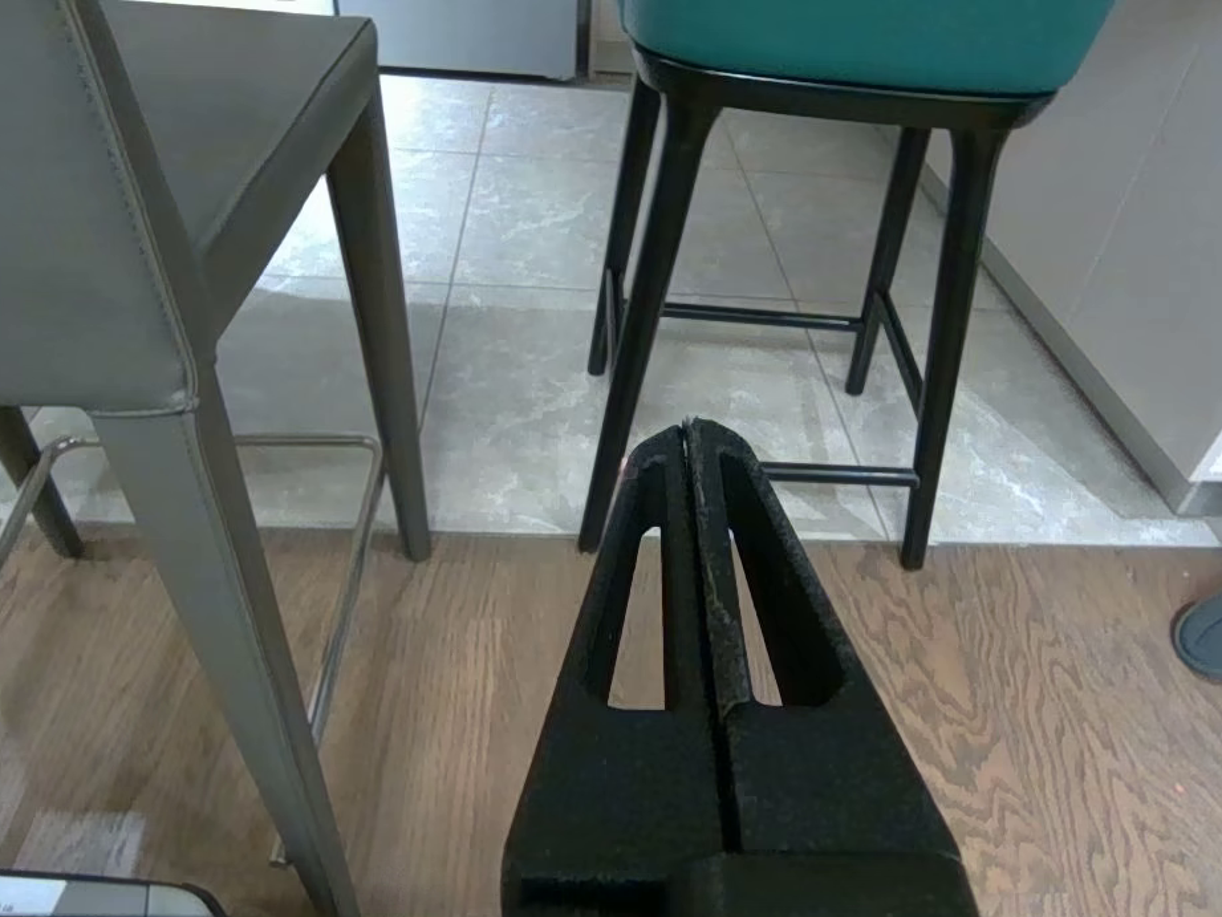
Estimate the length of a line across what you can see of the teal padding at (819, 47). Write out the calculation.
Actual size ≈ 34.8 cm
Opposite edges: (644, 47), (1088, 47)
Size in pixels = 1088 - 644 = 444 px
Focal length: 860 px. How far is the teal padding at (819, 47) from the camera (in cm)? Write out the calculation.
Distance = focal length × actual size / size in pixels = 860 × 34.8 / 444 = 67.4 cm
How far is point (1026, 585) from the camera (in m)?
1.029
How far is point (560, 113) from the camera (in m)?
2.132
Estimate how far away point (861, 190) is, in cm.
191.1
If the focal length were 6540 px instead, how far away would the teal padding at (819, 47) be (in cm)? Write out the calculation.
Distance = focal length × actual size / size in pixels = 6540 × 34.8 / 444 = 512.6 cm
